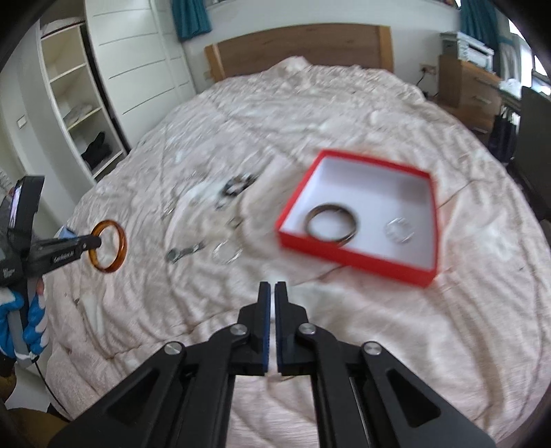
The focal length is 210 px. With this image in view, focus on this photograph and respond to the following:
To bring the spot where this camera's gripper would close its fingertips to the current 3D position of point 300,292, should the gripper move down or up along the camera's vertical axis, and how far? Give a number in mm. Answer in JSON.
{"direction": "down", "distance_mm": 29}

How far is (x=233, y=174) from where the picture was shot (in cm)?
41.8

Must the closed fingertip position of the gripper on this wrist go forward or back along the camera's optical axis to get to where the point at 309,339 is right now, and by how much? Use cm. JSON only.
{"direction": "back", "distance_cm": 6.0}

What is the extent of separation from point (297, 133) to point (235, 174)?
0.21 m

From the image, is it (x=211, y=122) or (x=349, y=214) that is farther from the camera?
(x=211, y=122)

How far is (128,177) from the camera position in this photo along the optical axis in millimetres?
588

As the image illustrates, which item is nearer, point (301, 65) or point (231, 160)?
point (231, 160)

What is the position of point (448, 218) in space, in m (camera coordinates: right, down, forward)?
(0.270, -0.020, 0.240)

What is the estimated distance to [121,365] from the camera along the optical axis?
0.619 feet

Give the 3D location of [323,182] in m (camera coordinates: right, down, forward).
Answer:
(0.088, -0.085, 0.353)

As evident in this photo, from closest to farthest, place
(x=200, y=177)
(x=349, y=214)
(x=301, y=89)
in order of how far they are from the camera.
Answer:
(x=349, y=214) → (x=200, y=177) → (x=301, y=89)

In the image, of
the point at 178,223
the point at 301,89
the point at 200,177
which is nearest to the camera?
the point at 178,223

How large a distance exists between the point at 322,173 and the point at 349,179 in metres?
0.05

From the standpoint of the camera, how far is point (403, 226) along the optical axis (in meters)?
0.26

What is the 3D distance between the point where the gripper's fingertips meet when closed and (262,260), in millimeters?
134

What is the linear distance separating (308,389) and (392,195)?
0.994 ft

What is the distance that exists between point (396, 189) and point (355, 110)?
1.542 ft

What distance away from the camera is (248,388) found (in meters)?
0.16

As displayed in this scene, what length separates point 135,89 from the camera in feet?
3.27

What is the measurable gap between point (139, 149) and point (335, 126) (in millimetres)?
872

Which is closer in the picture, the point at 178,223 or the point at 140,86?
the point at 178,223

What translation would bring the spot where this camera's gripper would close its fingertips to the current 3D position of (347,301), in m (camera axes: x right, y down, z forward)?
(0.074, 0.033, 0.065)

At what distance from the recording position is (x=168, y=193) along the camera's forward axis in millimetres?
431

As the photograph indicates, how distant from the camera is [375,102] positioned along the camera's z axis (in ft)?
2.20

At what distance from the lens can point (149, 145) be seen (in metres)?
0.80

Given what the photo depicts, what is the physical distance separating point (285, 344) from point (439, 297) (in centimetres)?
22.1

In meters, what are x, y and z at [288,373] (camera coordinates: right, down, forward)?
(0.006, 0.049, 0.061)
